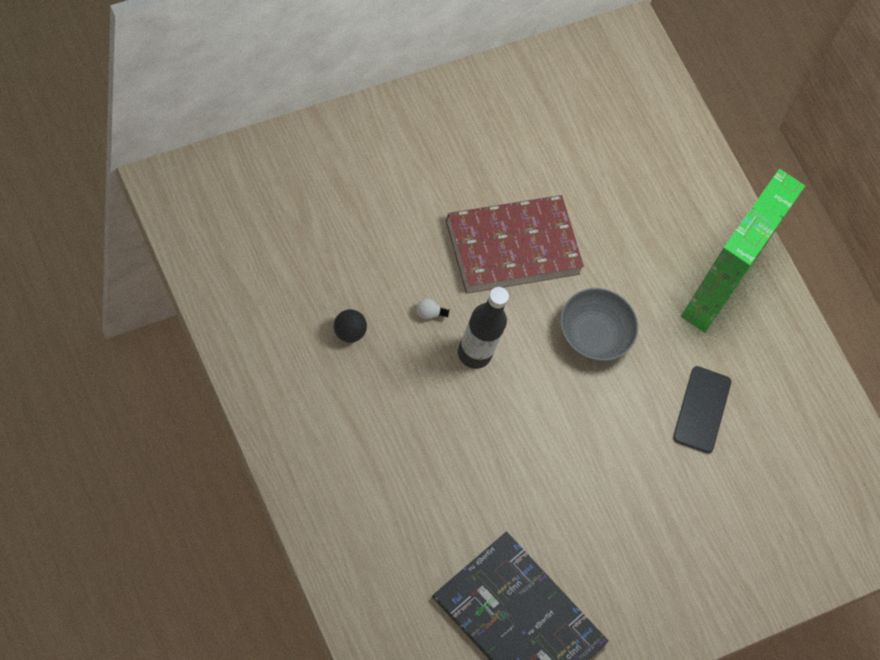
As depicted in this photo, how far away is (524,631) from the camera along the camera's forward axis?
11.030 ft

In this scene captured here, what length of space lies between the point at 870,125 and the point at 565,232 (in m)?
1.009

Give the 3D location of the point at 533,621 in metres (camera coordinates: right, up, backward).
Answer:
(0.151, -0.470, -3.371)

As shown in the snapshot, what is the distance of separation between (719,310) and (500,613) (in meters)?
0.650

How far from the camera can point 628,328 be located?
360.3 cm

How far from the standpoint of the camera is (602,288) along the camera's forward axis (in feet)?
11.820

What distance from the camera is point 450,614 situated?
11.018 feet

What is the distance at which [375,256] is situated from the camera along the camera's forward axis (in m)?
3.612

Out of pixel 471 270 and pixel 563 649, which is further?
pixel 471 270

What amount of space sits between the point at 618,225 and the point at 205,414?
3.295 ft

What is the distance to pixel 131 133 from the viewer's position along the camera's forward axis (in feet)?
11.545

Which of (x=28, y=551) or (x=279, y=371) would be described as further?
(x=28, y=551)

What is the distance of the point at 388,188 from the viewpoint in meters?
3.671

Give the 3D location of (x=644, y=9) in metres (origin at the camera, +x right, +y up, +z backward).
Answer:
(0.384, 0.601, -3.912)

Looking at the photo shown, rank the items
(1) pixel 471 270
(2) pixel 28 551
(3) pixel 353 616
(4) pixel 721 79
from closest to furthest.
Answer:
1. (3) pixel 353 616
2. (1) pixel 471 270
3. (2) pixel 28 551
4. (4) pixel 721 79

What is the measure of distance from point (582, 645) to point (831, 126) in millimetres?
1601

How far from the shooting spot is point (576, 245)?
3647 mm

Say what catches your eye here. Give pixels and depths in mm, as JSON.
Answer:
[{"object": "ball", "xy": [350, 325], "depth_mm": 3491}, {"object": "book", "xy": [514, 243], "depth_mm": 3629}]
